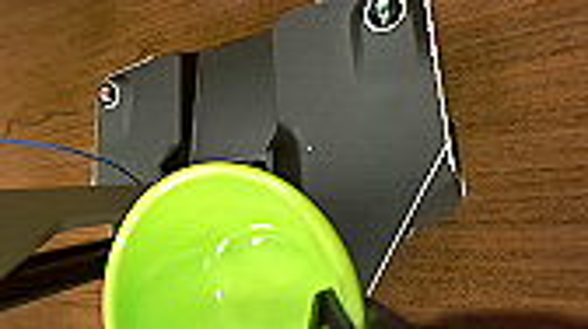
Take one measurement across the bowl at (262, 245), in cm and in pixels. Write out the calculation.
Actual size ~ 10.5 cm
Edge pixels: (113, 245), (344, 245)
Size in pixels = 344 - 113 = 231 px
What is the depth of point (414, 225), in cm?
42.2
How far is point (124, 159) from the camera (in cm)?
61.2
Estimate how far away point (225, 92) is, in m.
0.576
